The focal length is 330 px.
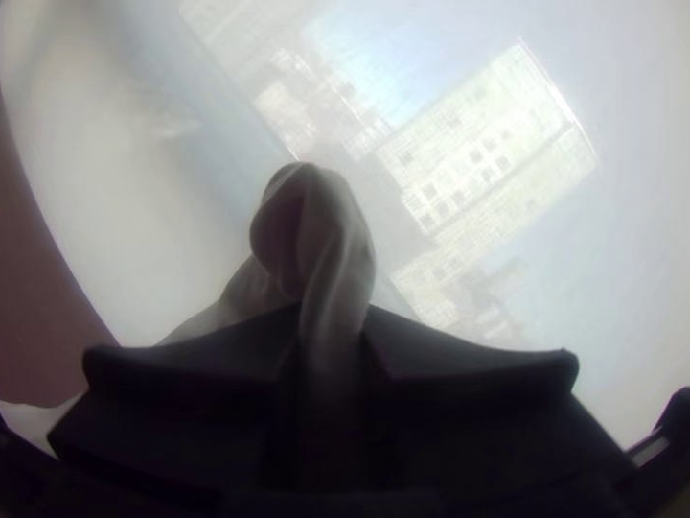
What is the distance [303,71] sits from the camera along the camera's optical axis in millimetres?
283

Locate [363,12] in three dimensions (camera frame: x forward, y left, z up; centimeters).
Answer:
(25.3, -2.1, 23.5)

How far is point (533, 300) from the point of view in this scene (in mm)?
319

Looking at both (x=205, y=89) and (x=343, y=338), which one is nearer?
(x=343, y=338)

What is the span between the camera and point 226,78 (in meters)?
0.296

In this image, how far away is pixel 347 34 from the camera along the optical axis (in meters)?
0.263

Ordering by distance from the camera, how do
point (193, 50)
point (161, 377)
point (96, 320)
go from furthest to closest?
point (193, 50), point (96, 320), point (161, 377)

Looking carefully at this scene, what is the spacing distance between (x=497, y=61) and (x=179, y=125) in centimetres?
34.8

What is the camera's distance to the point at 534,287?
31.4cm

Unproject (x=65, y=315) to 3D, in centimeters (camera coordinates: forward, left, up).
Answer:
(22.1, 25.7, -6.2)

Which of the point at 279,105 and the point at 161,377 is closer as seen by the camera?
the point at 161,377

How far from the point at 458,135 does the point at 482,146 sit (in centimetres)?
2.6

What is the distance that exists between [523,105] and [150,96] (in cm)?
42.0

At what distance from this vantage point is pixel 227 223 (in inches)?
13.51

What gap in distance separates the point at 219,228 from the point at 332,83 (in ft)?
0.642

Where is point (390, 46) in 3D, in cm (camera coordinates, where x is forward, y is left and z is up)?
(26.1, -4.5, 19.8)

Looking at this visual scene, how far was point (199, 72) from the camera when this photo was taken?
0.977 ft

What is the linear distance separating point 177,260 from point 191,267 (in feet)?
0.068

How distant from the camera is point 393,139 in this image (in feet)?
0.956

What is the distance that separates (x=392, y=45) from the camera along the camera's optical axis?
10.27 inches

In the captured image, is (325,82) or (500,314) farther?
(500,314)

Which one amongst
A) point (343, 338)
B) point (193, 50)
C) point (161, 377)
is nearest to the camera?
point (161, 377)

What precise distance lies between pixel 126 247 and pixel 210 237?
0.116 metres
